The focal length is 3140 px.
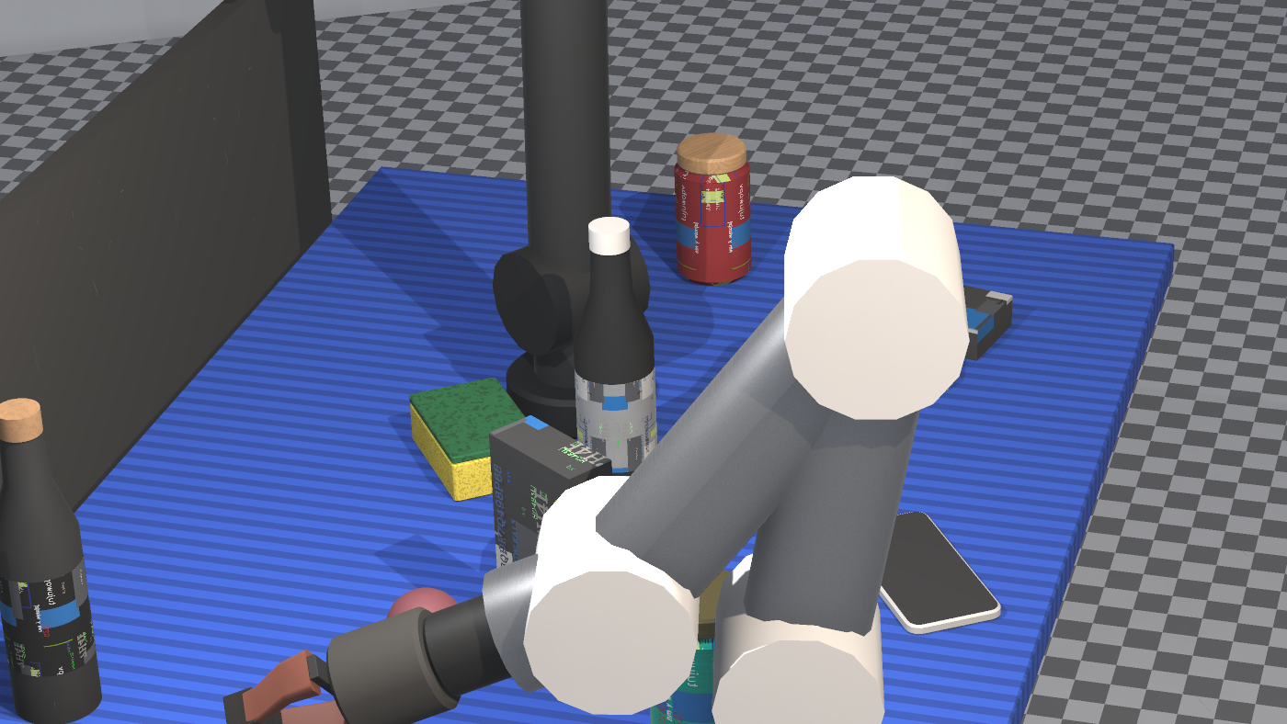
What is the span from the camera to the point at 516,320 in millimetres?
2475

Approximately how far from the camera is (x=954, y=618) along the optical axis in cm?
222.3

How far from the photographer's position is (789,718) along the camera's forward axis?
73.81 inches

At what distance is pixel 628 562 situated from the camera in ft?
6.034

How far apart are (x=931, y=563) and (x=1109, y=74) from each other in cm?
333.2

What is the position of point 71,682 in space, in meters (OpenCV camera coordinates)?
(-0.390, 0.218, 2.143)

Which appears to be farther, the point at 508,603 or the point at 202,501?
the point at 202,501

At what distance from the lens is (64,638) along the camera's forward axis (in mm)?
2126

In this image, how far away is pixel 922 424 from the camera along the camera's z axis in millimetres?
2491

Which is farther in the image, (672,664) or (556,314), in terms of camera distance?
(556,314)

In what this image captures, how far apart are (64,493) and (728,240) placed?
602 millimetres

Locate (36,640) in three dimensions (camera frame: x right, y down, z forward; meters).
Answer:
(-0.410, 0.188, 2.122)

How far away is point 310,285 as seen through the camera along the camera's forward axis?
2745 mm

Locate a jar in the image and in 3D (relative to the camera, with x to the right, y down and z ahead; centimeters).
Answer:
(712,209), at (5.9, -13.0, 267.8)

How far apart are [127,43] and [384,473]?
3476 mm

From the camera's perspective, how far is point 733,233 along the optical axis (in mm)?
2694

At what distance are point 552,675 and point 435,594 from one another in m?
0.330

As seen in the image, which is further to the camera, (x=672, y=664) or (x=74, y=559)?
(x=74, y=559)
